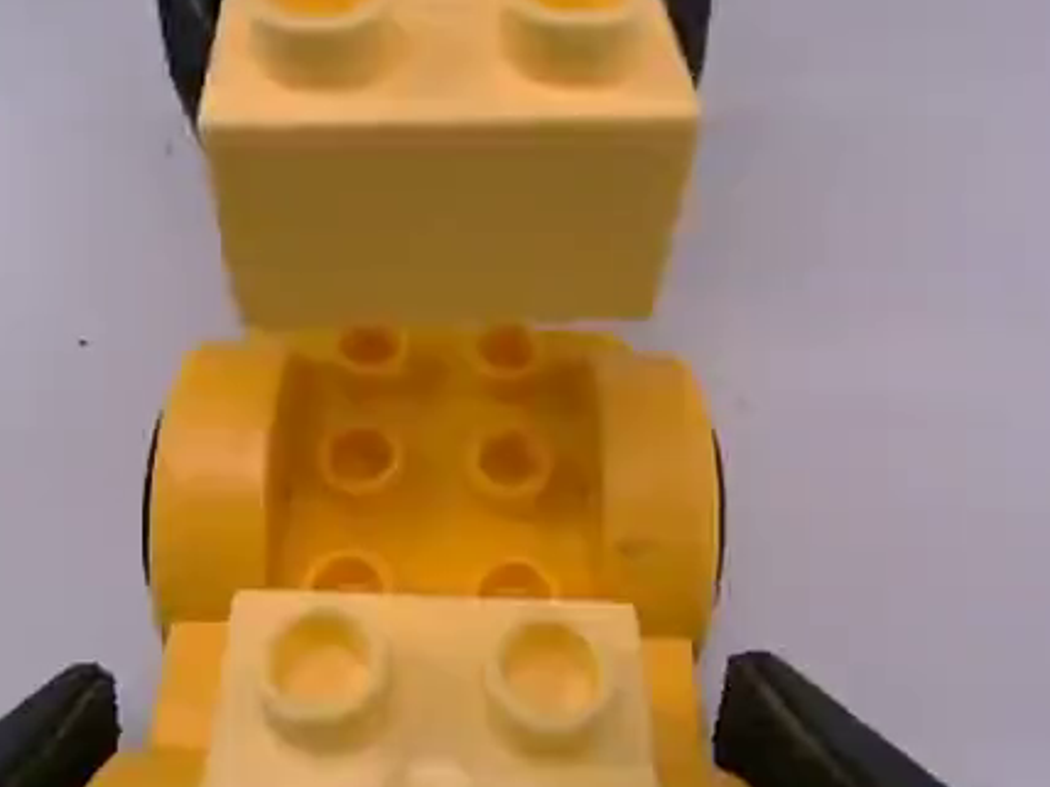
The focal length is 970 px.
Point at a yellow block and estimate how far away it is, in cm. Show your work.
Position in the image: (359, 459)
Edge pixels: (154, 469), (713, 487)
Size in pixels = sqrt((713 - 154)^2 + (487 - 469)^2) = 559 px
Real size ≈ 5.4 cm
Depth = focal length * real size / size in pixels = 970 * 5.4 / 559 = 9.4 cm
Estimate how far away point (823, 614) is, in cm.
11.8
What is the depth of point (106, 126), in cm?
18.3
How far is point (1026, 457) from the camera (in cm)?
13.4
